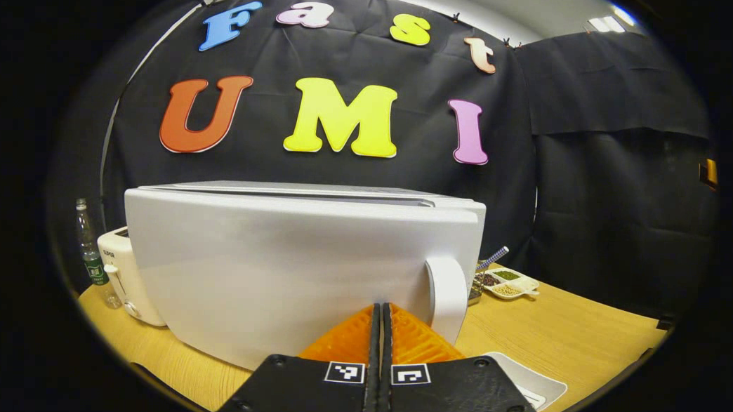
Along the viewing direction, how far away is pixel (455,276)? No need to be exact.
14 centimeters.
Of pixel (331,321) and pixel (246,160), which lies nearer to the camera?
Pixel (331,321) is closer to the camera.
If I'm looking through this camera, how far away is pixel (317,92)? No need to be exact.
Somewhere near 60 centimeters.
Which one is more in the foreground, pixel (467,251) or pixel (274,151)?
Looks like pixel (467,251).
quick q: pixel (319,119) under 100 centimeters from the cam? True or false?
True.
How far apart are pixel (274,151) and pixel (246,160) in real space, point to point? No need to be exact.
Approximately 8 centimeters.
